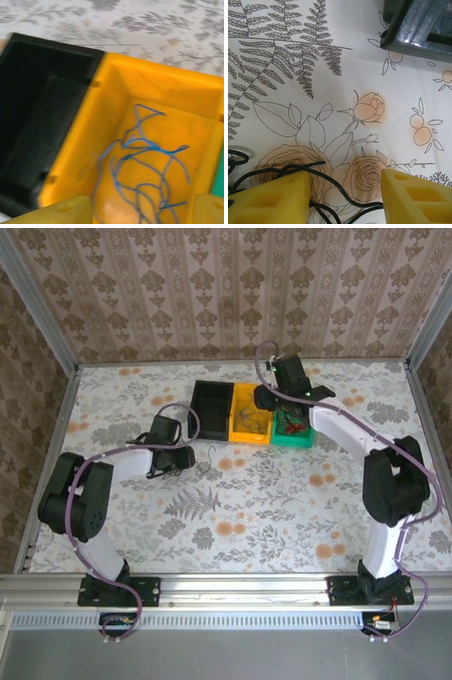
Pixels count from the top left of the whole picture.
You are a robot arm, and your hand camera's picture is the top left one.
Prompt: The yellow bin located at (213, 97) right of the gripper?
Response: yes

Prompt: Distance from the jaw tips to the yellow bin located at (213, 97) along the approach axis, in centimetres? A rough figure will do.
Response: 13 centimetres

